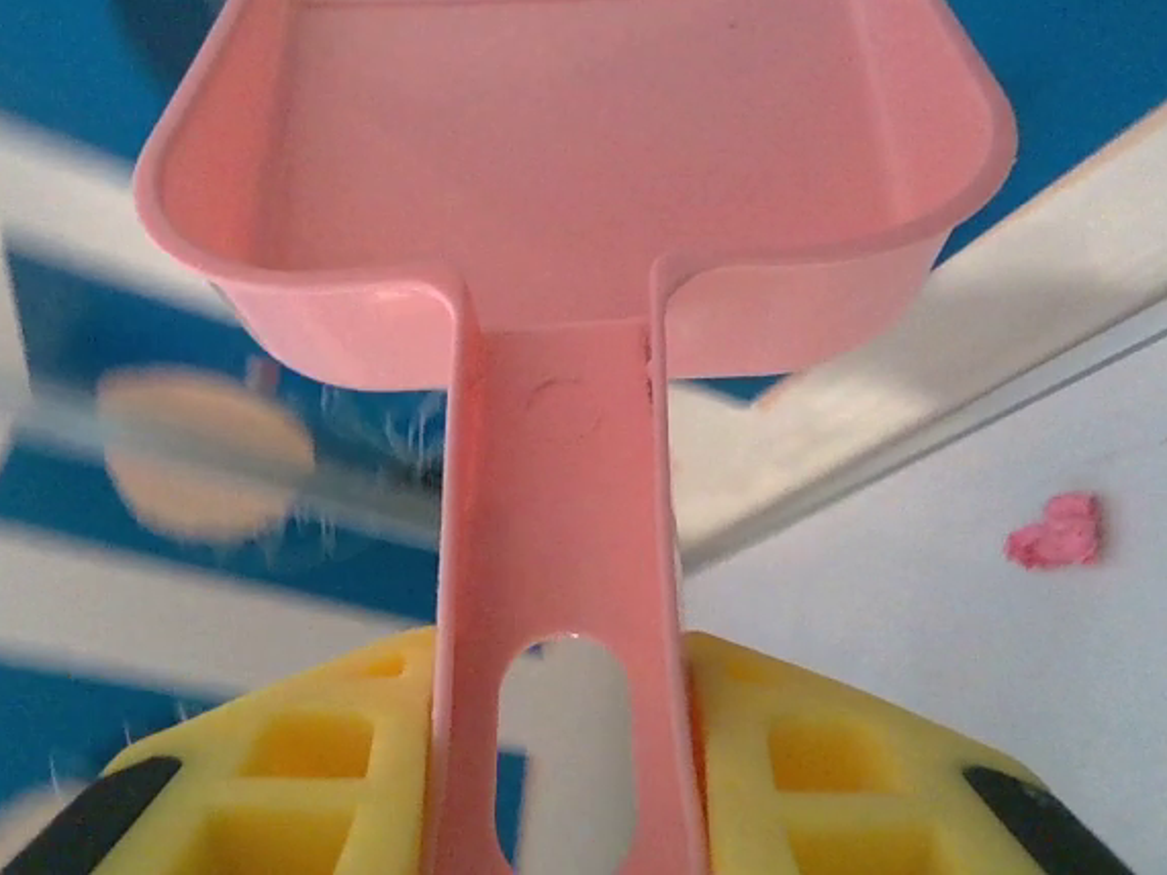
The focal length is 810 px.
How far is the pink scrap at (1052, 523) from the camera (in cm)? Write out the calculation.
True size ≈ 4.3 cm
Opposite edges: (1049, 500), (1060, 566)
Apparent size = √((1060 − 1049)² + (566 − 500)²) = 67 px
Depth = focal length × true size / apparent size = 810 × 4.3 / 67 = 52.0 cm
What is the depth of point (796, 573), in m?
0.78
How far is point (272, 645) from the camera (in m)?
0.83
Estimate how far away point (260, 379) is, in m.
0.76
